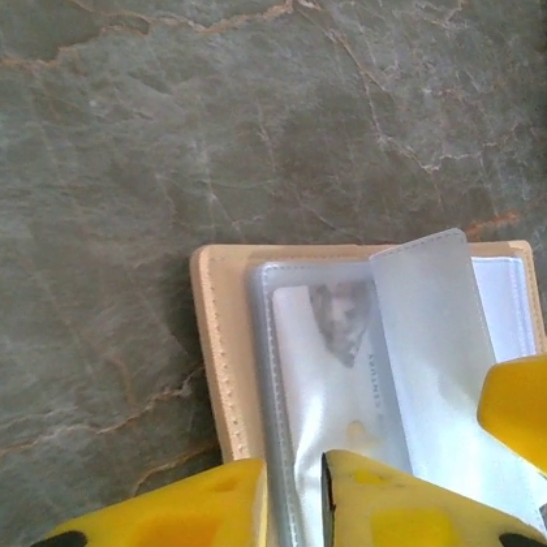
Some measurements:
Moving from the whitish card @ (327, 367) to the pale translucent leaf @ (431, 341), does the horizontal pixel coordinate increase?
yes
Using column numbers that increase to the right, is the column of the whitish card @ (327, 367) the smaller number compared with the pale translucent leaf @ (431, 341)?
yes
